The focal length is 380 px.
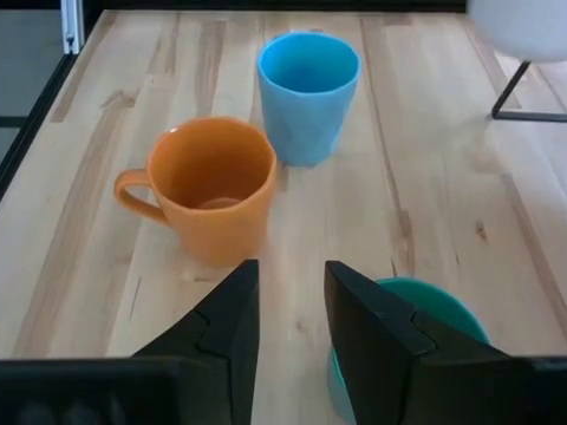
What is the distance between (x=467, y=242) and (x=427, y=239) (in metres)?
0.03

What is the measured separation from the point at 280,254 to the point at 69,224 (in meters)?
0.19

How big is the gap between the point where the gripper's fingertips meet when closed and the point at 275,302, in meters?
0.20

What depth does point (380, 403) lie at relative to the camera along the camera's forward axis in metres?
0.07

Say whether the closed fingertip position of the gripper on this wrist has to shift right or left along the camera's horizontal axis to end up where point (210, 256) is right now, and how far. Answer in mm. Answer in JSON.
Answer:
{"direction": "left", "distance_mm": 62}

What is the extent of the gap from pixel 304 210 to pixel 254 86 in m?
0.18

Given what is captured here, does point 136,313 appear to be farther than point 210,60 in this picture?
No

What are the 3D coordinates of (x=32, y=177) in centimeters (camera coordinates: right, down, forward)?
(-24.7, -3.4, 36.3)

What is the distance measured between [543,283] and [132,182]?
33.1cm

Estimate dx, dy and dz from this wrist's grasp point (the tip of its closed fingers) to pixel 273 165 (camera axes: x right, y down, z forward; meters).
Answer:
(-0.012, -0.049, 0.144)

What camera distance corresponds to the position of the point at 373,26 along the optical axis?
0.53m

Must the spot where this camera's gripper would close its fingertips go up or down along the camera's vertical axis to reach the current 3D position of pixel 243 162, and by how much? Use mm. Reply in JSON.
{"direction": "up", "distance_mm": 57}

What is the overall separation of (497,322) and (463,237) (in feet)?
0.25

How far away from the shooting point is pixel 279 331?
289 mm

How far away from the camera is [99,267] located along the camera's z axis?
0.31m

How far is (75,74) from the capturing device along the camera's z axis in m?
0.45

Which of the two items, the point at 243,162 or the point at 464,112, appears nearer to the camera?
the point at 243,162

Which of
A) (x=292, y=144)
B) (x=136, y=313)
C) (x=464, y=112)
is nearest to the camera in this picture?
(x=136, y=313)

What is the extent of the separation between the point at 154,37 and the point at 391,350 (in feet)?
1.77

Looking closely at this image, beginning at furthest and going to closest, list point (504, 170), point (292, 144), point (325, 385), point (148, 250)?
point (504, 170)
point (292, 144)
point (148, 250)
point (325, 385)

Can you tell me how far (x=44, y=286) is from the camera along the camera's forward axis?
0.30m

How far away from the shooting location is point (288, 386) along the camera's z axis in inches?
10.55

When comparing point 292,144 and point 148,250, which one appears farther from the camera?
point 292,144

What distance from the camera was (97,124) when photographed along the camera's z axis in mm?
406

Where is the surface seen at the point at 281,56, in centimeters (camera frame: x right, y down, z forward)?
(-0.2, -14.1, 34.4)

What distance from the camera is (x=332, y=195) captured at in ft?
1.19

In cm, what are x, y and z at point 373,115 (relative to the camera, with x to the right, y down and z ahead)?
(9.9, -10.7, 42.6)
